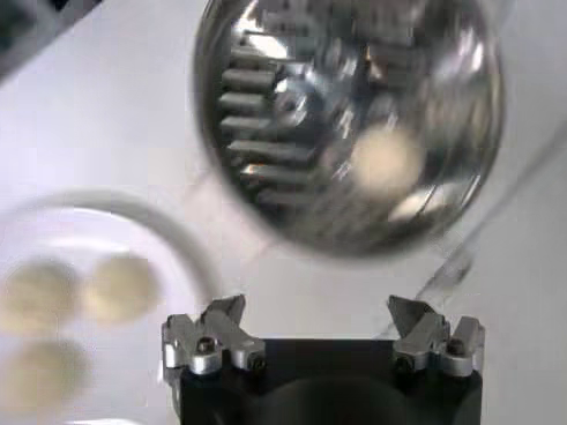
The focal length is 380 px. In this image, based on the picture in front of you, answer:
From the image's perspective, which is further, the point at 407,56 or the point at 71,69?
the point at 71,69

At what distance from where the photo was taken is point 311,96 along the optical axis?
39.5 centimetres

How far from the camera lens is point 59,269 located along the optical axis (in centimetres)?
48.1

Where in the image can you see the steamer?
[274, 163]

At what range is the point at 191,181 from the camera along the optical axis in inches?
20.01

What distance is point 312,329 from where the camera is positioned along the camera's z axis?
0.535 m

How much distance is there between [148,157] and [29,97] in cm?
15.6

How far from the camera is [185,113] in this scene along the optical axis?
0.507m

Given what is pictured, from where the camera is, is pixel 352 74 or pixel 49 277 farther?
pixel 49 277

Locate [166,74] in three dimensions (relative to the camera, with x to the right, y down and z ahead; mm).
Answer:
(-153, -182, 504)

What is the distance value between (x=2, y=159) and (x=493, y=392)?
642mm

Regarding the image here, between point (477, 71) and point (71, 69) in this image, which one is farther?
point (71, 69)

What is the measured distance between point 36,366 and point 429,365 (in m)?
0.504

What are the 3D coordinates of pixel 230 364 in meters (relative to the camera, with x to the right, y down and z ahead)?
(-0.021, 0.060, 0.150)

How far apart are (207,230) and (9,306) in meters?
0.252

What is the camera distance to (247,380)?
0.462 ft

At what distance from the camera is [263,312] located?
52.5cm

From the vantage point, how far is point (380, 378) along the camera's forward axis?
14.0 centimetres
